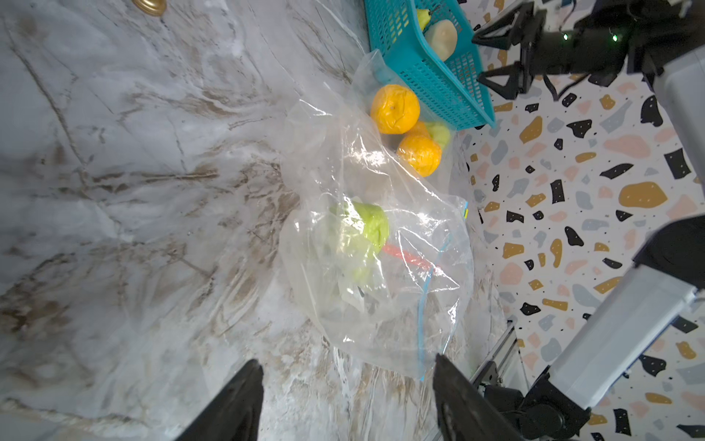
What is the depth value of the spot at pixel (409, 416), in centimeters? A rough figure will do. 32 centimeters
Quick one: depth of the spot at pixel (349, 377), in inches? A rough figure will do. 11 inches
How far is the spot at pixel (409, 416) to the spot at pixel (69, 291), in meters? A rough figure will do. 0.36 meters
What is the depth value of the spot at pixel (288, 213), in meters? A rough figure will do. 0.26 meters
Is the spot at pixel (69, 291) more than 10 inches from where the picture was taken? no
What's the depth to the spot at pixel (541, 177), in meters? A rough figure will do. 0.63 meters
